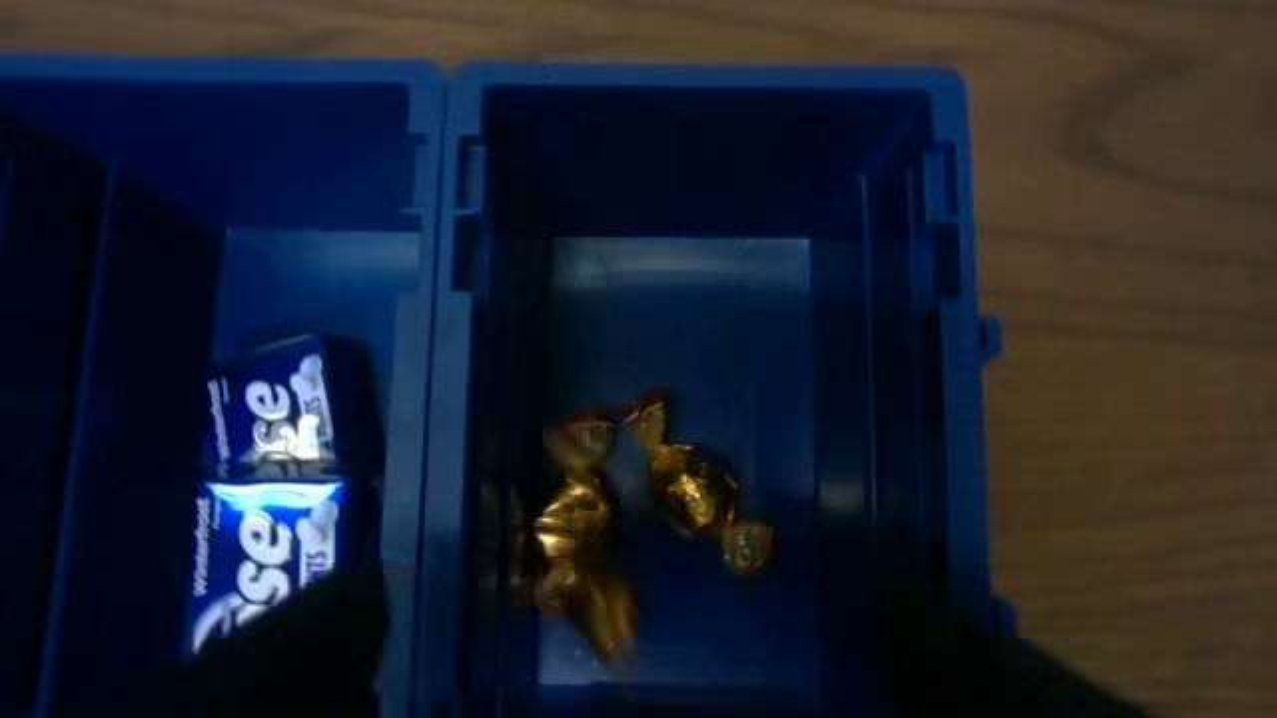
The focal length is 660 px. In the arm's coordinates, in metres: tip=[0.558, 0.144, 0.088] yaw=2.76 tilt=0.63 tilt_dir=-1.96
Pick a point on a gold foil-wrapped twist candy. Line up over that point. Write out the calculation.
Gold foil-wrapped twist candy: at (583, 595)
Going straight down, the gripper lands at: (634, 513)
Offset right in the picture ~ -0.013 m
Offset up in the picture ~ -0.021 m
Picture right, in the arm's axes = (cos(yaw), sin(yaw)) = (cos(2.76), sin(2.76)) = (-0.928, 0.372)
Picture up, in the arm's axes = (-sin(yaw), cos(yaw)) = (-0.372, -0.928)
Move = offset right * picture right + offset up * picture up = -0.013 * (-0.928, 0.372) + (-0.021) * (-0.372, -0.928) = (0.020, 0.015) m
Target = tip + move = (0.558, 0.144) + (0.020, 0.015) = (0.578, 0.159) m
Distance to move = sqrt(0.020**2 + 0.015**2) = 0.025 m
Already lined up (within 0.02 m)? 0.025 >= 0.02, so no
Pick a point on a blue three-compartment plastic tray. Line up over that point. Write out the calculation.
Blue three-compartment plastic tray: at (579, 232)
Going straight down, the gripper lands at: (634, 513)
Offset right in the picture ~ -0.019 m
Offset up in the picture ~ 0.084 m
Picture right, in the arm's axes = (cos(yaw), sin(yaw)) = (cos(2.76), sin(2.76)) = (-0.928, 0.372)
Picture up, in the arm's axes = (-sin(yaw), cos(yaw)) = (-0.372, -0.928)
Move = offset right * picture right + offset up * picture up = -0.019 * (-0.928, 0.372) + 0.084 * (-0.372, -0.928) = (-0.014, -0.085) m
Target = tip + move = (0.558, 0.144) + (-0.014, -0.085) = (0.544, 0.059) m
Distance to move = sqrt((-0.014)**2 + (-0.085)**2) = 0.086 m
Already lined up (within 0.02 m)? 0.086 >= 0.02, so no
